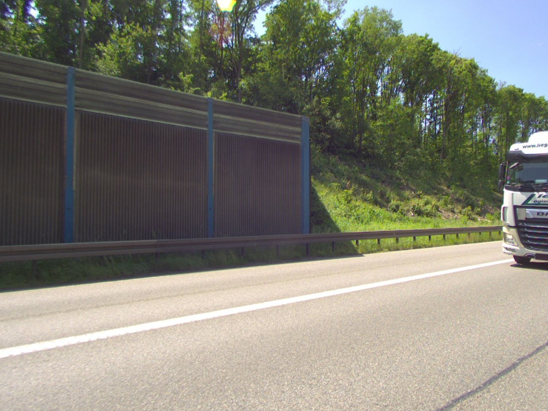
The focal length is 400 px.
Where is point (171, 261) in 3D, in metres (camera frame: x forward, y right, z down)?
(10.10, -2.56, 1.36)

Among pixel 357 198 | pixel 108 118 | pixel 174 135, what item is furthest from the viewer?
pixel 357 198

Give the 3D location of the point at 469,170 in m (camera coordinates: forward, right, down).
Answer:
(71.98, 35.43, -6.03)

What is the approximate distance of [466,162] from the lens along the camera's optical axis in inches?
2924

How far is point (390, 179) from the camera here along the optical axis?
155 feet

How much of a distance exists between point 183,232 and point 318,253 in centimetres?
471

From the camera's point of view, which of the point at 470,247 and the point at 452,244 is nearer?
the point at 470,247

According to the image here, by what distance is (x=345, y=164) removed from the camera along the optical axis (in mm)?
48001

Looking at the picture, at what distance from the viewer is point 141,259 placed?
1009 centimetres

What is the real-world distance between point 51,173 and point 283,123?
7614 mm

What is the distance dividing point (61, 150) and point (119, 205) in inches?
74.2

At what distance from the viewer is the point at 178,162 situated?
11913mm

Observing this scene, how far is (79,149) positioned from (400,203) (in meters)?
29.1

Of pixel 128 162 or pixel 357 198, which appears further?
pixel 357 198

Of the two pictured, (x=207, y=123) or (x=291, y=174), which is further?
(x=291, y=174)

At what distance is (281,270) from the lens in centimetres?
1000

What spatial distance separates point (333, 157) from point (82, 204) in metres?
39.3

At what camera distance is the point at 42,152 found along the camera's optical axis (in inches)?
381

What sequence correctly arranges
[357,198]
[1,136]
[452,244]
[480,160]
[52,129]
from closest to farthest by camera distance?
[1,136]
[52,129]
[452,244]
[357,198]
[480,160]

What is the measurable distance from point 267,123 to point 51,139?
677cm

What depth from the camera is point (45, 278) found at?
850 centimetres

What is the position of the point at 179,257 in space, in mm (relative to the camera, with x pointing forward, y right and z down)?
(10672, -2492, 1311)

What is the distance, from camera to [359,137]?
5808 cm
